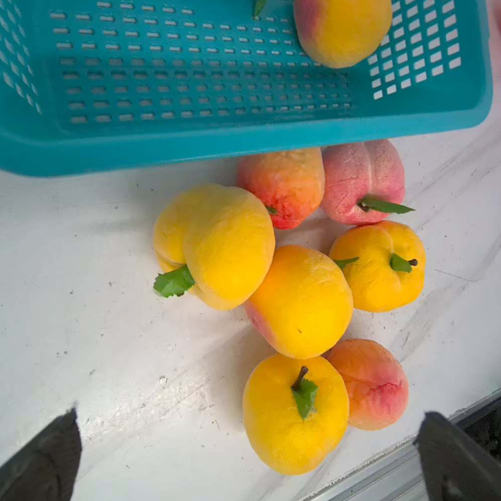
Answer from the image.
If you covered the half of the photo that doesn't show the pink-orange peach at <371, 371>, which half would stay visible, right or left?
right
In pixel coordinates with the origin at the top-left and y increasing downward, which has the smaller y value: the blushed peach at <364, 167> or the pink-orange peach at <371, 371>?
the blushed peach
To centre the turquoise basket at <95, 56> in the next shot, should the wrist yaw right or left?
left
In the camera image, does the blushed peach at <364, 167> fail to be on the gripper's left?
yes
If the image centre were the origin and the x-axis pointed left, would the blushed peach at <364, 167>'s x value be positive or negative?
negative
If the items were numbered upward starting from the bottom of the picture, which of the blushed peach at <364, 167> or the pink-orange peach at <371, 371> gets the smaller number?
the pink-orange peach
